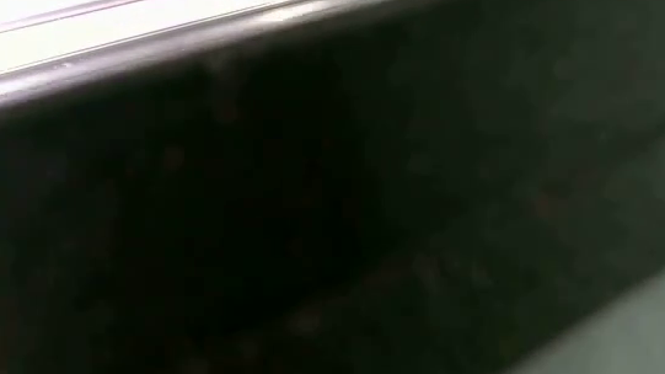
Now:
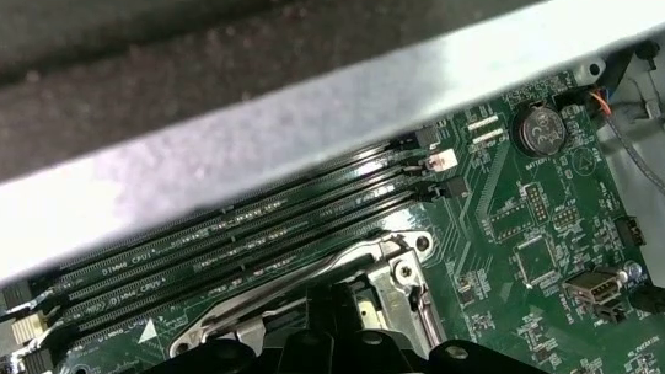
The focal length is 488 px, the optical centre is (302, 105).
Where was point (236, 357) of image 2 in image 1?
out of view
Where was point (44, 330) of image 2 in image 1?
out of view
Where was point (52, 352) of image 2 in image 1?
out of view
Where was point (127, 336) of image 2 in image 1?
out of view
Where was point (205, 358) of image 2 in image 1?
out of view
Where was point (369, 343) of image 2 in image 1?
out of view
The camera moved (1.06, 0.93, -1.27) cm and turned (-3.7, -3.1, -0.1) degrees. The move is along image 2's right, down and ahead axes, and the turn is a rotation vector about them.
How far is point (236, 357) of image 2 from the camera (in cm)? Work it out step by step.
Match in image 1: out of view, so can't triangulate
Estimated depth ≈ 9.7 cm
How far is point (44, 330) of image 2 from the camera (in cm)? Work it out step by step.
Match in image 1: out of view, so can't triangulate
Estimated depth ≈ 14.0 cm
